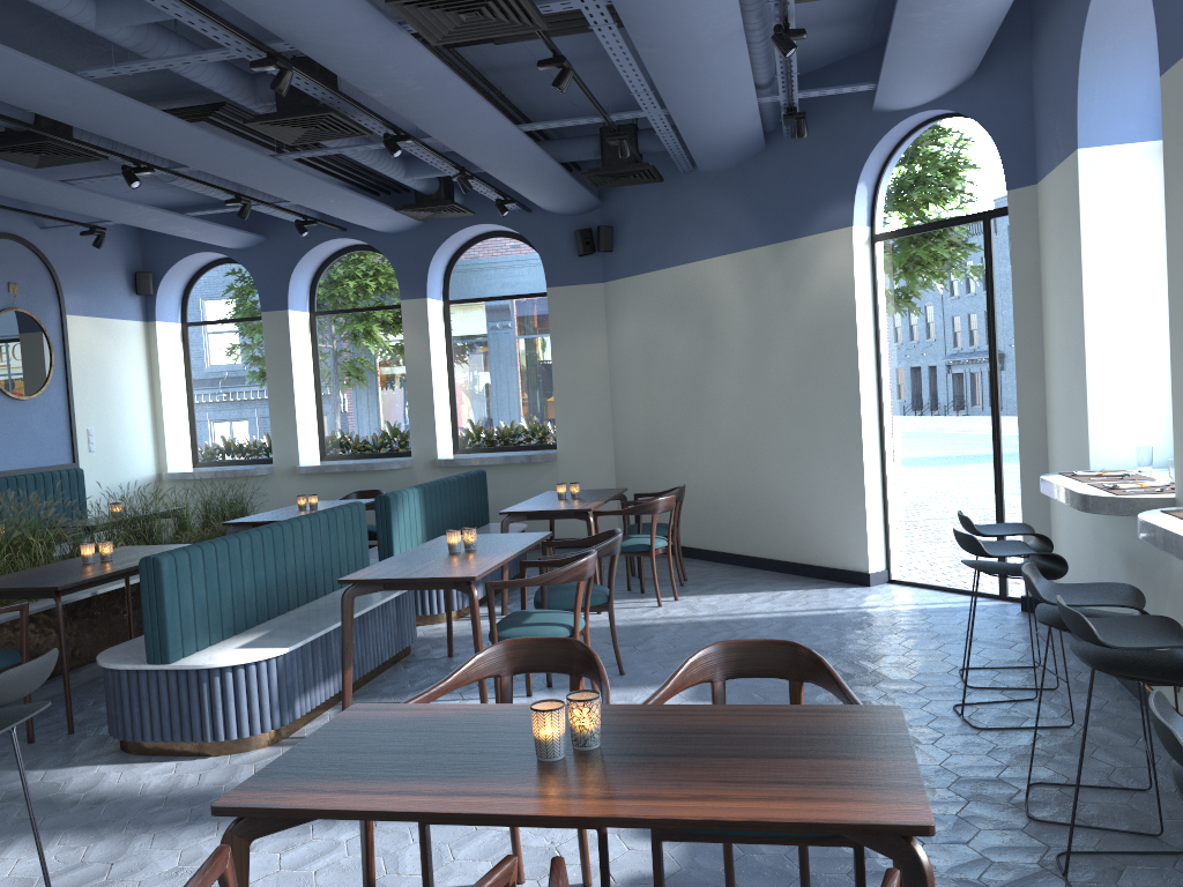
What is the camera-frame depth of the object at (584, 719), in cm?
235.1
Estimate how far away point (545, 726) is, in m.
2.25
